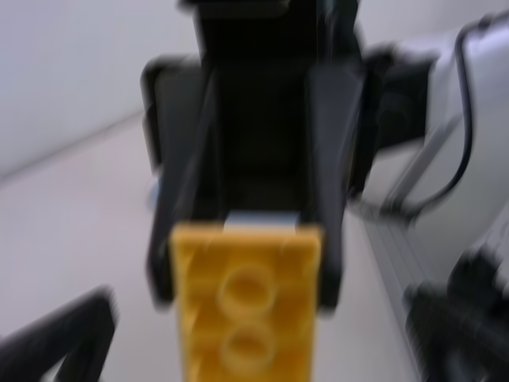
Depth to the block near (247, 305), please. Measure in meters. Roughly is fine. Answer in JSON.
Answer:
{"value_m": 0.06}
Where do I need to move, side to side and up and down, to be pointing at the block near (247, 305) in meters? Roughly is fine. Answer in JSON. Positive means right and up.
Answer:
{"right_m": 0.00, "up_m": 0.02}
